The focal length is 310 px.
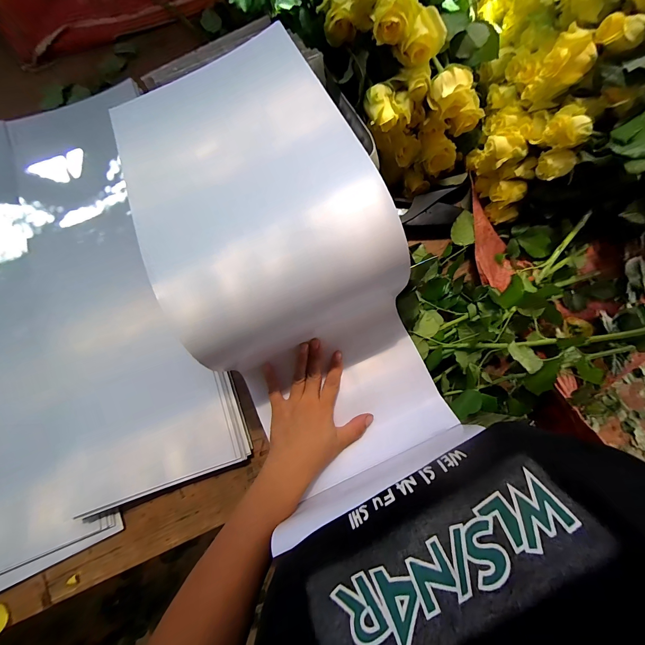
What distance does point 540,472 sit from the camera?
0.201 metres

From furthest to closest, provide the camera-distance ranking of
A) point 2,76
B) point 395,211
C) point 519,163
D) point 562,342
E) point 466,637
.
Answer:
1. point 2,76
2. point 519,163
3. point 562,342
4. point 395,211
5. point 466,637

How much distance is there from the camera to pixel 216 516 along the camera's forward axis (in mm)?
413

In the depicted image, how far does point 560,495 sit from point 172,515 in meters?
0.438

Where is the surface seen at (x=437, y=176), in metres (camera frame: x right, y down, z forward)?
(0.175, -0.224, 0.471)

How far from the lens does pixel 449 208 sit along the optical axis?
46.2cm

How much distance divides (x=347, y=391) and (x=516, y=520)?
21.1cm

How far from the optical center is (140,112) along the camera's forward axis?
0.320 metres

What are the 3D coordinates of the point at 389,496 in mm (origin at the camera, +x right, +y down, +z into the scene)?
(50, 131, 232)

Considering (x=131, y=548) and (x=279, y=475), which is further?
(x=131, y=548)

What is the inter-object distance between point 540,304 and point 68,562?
0.684m

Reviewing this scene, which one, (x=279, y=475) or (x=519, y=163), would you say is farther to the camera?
(x=519, y=163)

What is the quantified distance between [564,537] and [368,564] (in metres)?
0.116

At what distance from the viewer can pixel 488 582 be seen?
0.568ft

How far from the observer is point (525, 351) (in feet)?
1.158

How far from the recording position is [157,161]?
0.287 metres

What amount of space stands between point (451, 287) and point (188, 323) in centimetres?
33.2

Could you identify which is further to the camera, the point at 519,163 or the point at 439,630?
the point at 519,163

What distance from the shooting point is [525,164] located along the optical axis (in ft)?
1.326

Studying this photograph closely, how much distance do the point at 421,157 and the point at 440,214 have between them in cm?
8.4

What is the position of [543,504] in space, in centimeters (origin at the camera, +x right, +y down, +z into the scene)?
(13.3, 11.0, 18.6)

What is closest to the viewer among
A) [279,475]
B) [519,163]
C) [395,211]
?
[395,211]

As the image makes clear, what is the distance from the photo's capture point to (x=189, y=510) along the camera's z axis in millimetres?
414
